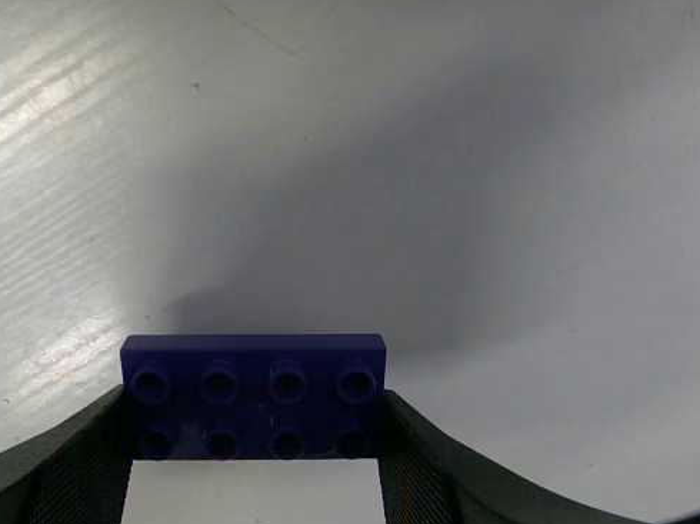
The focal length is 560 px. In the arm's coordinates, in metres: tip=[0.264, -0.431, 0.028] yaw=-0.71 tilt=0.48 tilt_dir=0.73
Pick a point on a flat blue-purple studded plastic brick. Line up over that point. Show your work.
Flat blue-purple studded plastic brick: pixel (253, 391)
Where the gripper would land: (257, 396)
Offset right in the picture ≈ -0.001 m
Offset up in the picture ≈ 0.009 m
Picture right, in the arm's axes = (cos(yaw), sin(yaw)) = (cos(-0.71), sin(-0.71)) = (0.758, -0.652)
Picture up, in the arm's axes = (-sin(yaw), cos(yaw)) = (0.652, 0.758)
Move = offset right · picture right + offset up · picture up = -0.001 · (0.758, -0.652) + 0.009 · (0.652, 0.758) = (0.005, 0.007) m
Target = tip + move = (0.264, -0.431) + (0.005, 0.007) = (0.269, -0.424) m
Distance to move = √(0.005² + 0.007²) = 0.009 m
Lined up to begin with (within 0.02 m)? 0.009 < 0.02, so yes
